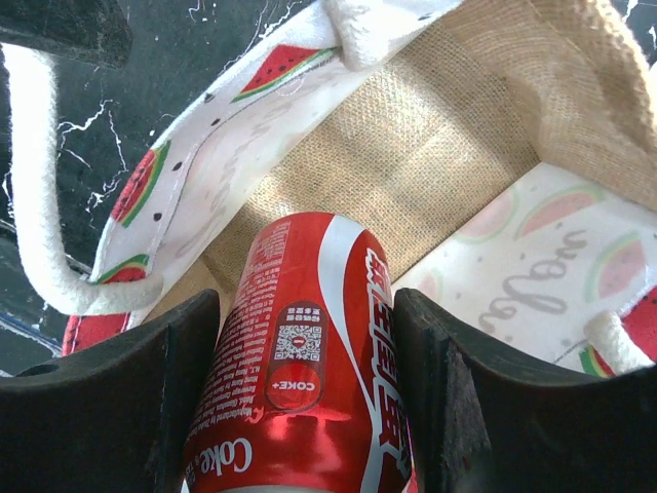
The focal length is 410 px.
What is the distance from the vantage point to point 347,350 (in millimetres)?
111

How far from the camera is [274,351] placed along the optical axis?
0.354 feet

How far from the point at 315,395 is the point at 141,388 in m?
0.039

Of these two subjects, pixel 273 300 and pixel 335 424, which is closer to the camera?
pixel 335 424

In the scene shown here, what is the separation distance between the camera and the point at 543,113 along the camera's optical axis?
0.178m

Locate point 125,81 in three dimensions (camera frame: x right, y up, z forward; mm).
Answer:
(-118, 98, 232)

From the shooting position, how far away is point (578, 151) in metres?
0.178

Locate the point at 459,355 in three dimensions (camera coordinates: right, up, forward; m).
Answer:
(0.027, -0.022, 0.083)

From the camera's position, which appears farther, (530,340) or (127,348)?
(530,340)

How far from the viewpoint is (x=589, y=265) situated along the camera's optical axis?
0.163m

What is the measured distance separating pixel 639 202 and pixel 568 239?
0.099 feet

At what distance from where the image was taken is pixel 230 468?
87 millimetres

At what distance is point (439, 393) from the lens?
0.094m

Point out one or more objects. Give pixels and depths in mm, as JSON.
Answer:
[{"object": "red can", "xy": [308, 349], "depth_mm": 108}]

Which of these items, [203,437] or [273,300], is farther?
[273,300]

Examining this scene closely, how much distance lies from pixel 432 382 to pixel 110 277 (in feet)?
0.341

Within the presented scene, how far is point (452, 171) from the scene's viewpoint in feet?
0.807

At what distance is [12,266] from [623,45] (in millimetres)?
363
